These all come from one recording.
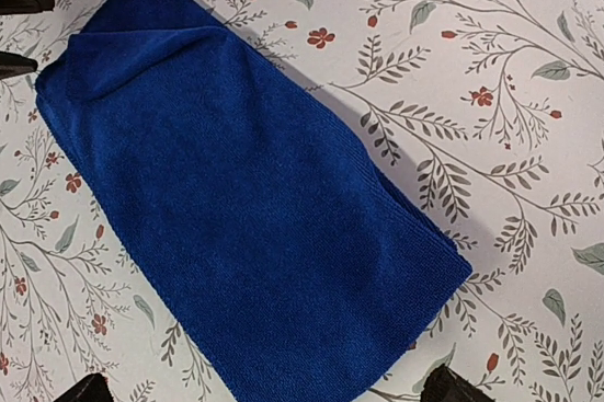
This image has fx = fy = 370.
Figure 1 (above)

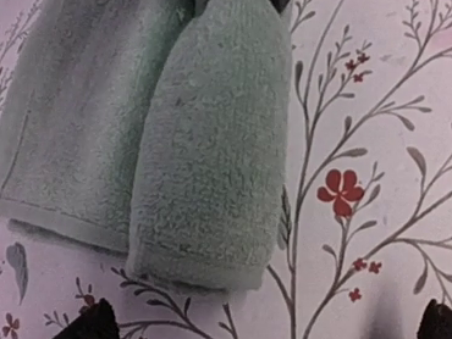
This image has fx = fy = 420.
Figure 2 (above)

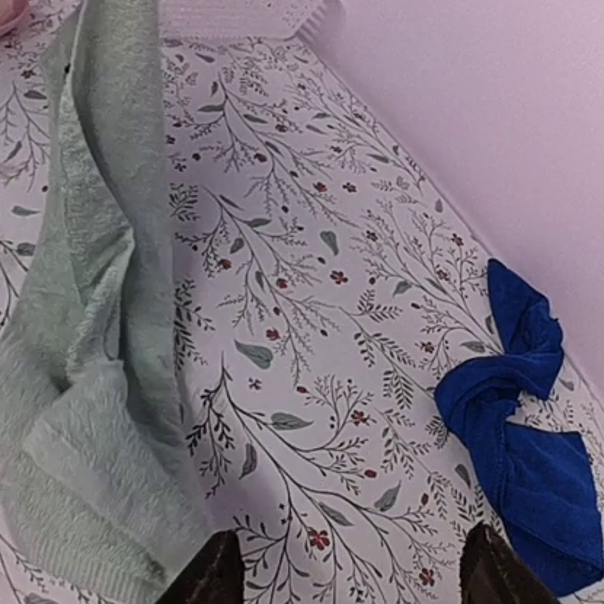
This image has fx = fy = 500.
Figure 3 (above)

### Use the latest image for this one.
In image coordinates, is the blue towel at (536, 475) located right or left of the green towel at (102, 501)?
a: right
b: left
a

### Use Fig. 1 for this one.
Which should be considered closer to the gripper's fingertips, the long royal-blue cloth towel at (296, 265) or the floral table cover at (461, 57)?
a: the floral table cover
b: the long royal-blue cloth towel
b

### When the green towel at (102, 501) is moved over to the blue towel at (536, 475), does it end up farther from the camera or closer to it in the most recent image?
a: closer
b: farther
b

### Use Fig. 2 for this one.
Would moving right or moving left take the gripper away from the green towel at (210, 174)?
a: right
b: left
a

